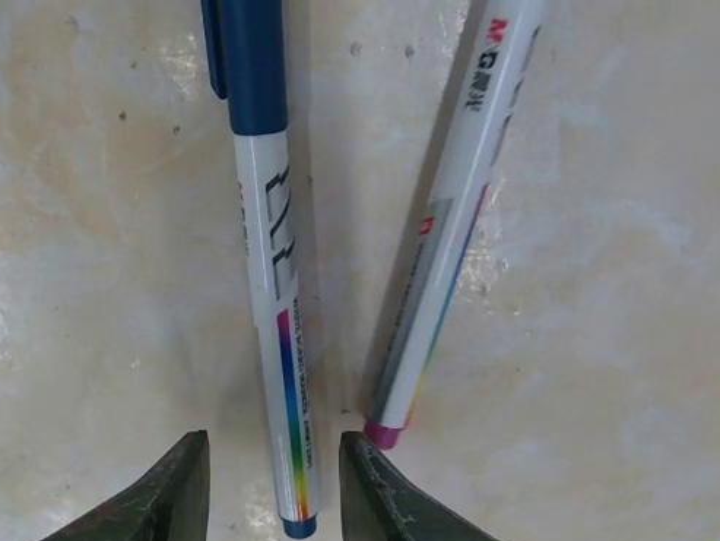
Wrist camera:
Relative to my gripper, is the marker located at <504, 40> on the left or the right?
Right

